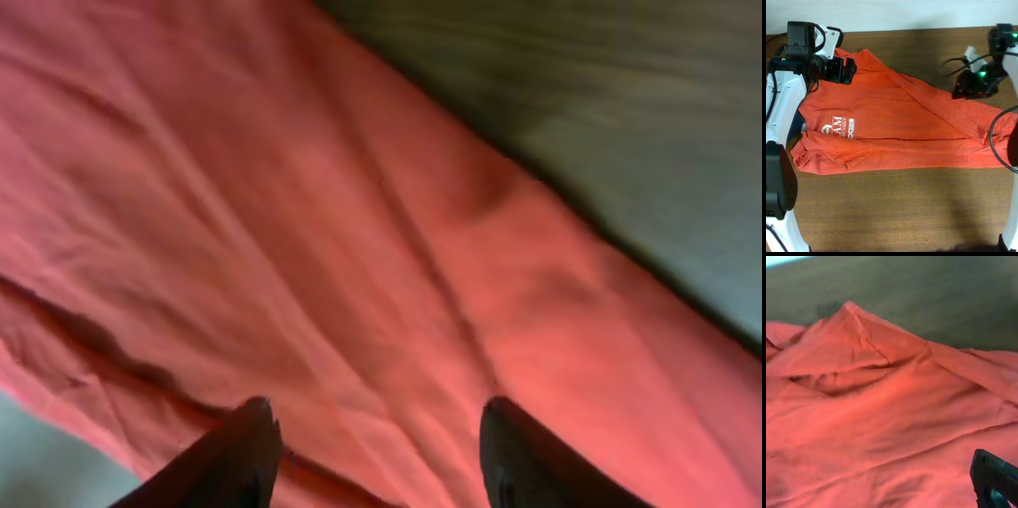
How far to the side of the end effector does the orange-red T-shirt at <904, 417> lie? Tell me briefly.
Best guess: 0.046 metres right.
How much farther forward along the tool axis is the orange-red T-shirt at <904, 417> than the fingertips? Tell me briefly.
About 0.135 metres.
